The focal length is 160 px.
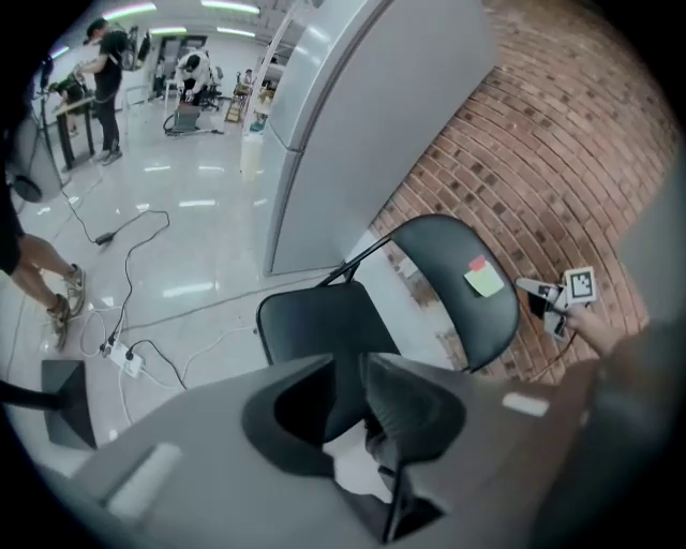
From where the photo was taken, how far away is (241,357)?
0.587 meters

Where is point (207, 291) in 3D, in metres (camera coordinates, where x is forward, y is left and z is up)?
(0.654, 0.692, -0.085)

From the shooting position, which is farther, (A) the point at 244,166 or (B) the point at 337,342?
(A) the point at 244,166

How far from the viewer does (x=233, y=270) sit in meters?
0.776

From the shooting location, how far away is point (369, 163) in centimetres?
53.7

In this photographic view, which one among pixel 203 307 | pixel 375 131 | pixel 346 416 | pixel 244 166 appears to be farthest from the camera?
pixel 244 166

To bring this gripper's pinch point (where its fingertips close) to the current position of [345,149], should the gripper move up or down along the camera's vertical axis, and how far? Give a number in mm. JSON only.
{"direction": "up", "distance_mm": 461}

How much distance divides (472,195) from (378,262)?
58.1 cm

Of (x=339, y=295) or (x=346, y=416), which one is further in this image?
(x=339, y=295)

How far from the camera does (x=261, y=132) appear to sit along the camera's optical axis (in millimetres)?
1018

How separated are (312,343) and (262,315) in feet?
0.479

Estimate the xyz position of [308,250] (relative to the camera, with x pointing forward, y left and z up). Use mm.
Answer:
(841, 207, 126)

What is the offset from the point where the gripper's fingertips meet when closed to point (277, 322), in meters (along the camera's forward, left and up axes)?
(0.270, 0.184, -0.068)

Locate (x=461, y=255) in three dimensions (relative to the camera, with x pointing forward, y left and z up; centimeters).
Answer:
(37.1, -29.9, 4.8)

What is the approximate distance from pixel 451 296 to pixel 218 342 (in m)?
0.897

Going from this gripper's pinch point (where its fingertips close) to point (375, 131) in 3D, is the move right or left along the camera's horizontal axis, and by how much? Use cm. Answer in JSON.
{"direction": "right", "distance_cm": 8.6}

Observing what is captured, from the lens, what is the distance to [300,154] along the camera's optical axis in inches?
16.07

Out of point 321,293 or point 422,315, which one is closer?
point 321,293

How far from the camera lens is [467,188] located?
52.4cm

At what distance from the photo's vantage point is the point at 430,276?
0.418 m

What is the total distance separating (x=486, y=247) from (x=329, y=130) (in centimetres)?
54.1

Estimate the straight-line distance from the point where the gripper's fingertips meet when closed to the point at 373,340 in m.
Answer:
0.428

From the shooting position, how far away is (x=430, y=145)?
1.948ft

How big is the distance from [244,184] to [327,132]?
4.008 ft

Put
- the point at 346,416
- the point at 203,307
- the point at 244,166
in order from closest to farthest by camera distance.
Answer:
1. the point at 346,416
2. the point at 203,307
3. the point at 244,166

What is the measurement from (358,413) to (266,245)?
69.3 centimetres

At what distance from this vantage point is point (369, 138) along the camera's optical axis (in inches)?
17.54
